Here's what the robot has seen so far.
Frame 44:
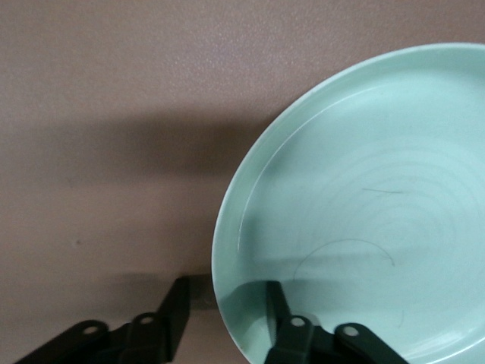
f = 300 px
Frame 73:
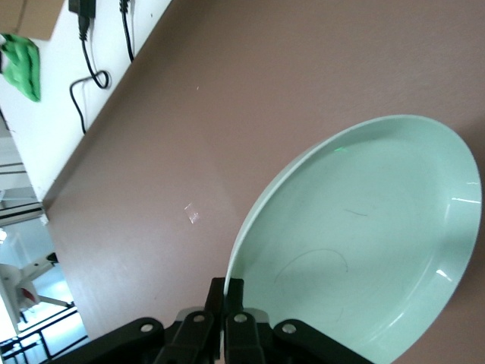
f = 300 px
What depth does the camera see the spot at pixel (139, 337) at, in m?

Depth: 0.103 metres.

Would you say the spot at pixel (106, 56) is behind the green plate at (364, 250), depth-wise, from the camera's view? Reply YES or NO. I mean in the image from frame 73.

YES.

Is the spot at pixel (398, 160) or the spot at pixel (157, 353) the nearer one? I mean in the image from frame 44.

The spot at pixel (157, 353), it seems.

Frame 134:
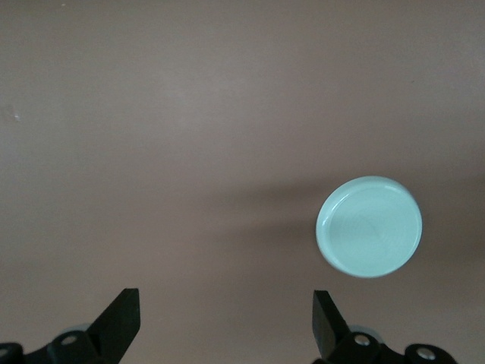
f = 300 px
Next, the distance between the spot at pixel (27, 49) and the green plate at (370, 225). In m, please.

Around 0.630 metres, point to point.

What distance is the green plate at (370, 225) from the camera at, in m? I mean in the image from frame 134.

0.491 metres.

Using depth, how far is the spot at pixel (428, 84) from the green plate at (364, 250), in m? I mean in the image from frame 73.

Close to 0.169 metres.

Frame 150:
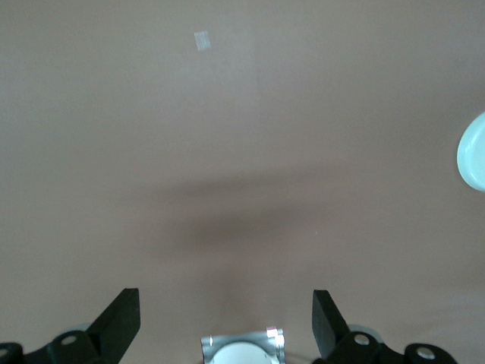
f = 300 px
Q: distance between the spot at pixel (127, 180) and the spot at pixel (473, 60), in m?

It's about 0.705 metres.

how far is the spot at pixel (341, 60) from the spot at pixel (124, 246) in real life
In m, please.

Somewhere around 0.576 metres.

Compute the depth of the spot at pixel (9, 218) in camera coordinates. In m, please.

That's 0.606 metres.

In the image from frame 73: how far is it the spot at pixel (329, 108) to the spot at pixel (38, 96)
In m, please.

I get 0.746 metres.

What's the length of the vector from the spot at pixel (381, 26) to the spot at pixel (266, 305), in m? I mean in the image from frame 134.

Roughly 0.516 metres in a straight line.

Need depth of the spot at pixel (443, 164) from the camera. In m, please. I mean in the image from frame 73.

Roughly 0.176 metres from the viewpoint.

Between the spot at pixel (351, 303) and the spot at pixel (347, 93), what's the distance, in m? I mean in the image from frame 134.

Estimated: 0.382 metres.

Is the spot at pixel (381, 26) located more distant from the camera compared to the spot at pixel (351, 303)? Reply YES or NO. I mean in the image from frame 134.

NO.

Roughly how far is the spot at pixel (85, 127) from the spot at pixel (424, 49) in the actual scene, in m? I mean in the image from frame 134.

Straight line: 0.564 metres.

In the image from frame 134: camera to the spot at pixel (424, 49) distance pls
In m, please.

Looks like 0.460 metres.

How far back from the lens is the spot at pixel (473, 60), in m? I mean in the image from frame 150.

That's 0.548 metres.

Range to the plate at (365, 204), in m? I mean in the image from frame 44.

It's about 0.140 metres away.

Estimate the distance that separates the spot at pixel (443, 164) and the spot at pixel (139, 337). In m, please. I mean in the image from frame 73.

~0.187 metres

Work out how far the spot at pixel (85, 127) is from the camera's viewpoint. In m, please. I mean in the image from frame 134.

That's 0.494 metres.

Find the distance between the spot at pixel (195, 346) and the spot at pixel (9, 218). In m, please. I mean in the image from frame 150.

I'd say 0.500 metres.

